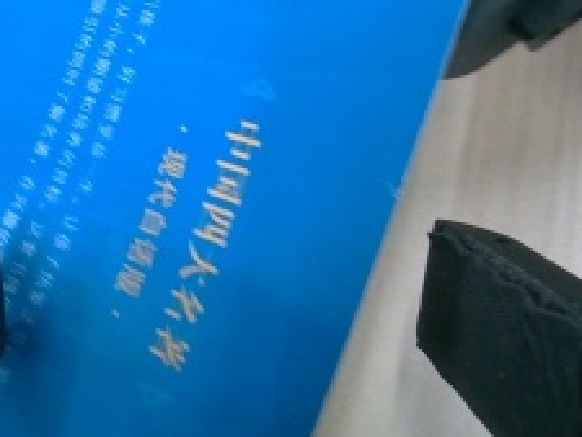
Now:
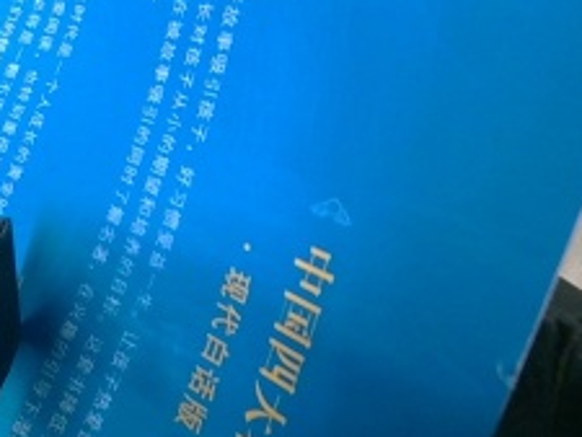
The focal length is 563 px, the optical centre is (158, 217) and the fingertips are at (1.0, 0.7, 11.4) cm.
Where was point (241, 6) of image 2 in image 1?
out of view
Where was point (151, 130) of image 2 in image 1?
[92, 37]
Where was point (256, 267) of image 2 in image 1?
[191, 144]
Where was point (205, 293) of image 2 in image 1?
[143, 173]
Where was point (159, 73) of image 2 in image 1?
out of view
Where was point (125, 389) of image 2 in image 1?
[66, 266]
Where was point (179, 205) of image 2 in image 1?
[120, 100]
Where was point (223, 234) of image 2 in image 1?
[161, 120]
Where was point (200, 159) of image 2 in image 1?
[140, 60]
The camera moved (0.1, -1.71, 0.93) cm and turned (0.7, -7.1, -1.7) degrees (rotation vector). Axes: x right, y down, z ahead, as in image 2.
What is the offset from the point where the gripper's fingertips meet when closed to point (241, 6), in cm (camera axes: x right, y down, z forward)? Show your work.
In image 1: out of view, so can't triangulate
Estimated depth ≈ 9.4 cm
Right of the camera = (x - centre x) * depth / focal length = (241 - 158) * 9.4 / 563 = 1.4 cm
Down from the camera = (y - centre y) * depth / focal length = (6 - 217) * 9.4 / 563 = -3.5 cm
Offset = (right, down, depth) - fingertips = (1.4, -3.5, 9.4) - (1.0, 0.7, 11.4) = (0.4, -4.2, -2.0) cm
If I closed now, would that point be between the fingertips? no
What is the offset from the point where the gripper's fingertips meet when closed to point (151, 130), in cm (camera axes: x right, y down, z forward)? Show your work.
In image 1: (92, 37)
Lens distortion: small
Without the rotation = (92, 37) rotated by (-0.7, 7.1, 1.7) degrees = (167, 45)
Disparity in y = 45 - 130 = -85 px
Pixels from centre = 45 - 217 = -172 px
Depth = (focal length * move down - pixels from centre * move ahead) / disparity = (563 * (-1.71) - (-172) * 0.93) / (-85) = (-962.73 - (-159.96)) / (-85) = -802.77 / (-85) = 9.4 cm
Right of the camera = (x - centre x) * depth / focal length = (151 - 158) * 9.4 / 563 = -0.1 cm
Down from the camera = (y - centre y) * depth / focal length = (130 - 217) * 9.4 / 563 = -1.5 cm
Offset = (right, down, depth) - fingertips = (-0.1, -1.5, 9.4) - (1.0, 0.7, 11.4) = (-1.1, -2.2, -2.0) cm
If I closed now, would that point be between the fingertips? no
